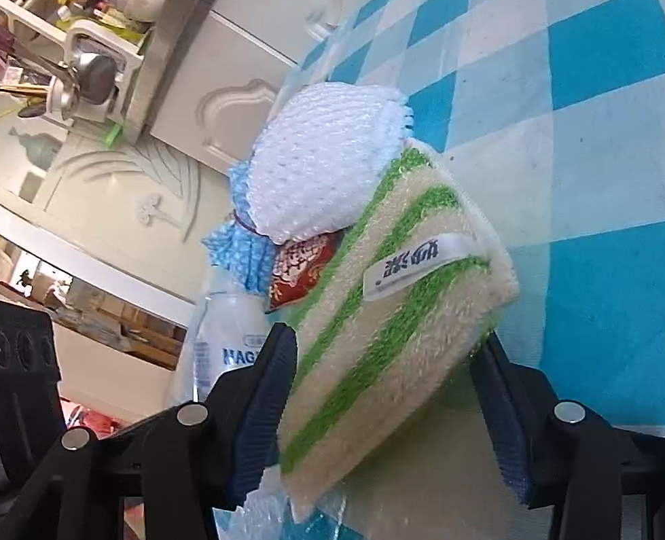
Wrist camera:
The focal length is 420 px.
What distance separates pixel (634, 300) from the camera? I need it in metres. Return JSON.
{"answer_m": 0.090}
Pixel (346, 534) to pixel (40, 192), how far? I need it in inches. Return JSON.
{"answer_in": 34.9}
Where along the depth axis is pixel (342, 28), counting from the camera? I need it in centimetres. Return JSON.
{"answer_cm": 41.1}
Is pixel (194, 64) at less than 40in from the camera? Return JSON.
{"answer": true}
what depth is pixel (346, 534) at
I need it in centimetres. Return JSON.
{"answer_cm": 14.2}
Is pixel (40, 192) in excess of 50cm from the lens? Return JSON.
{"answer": true}
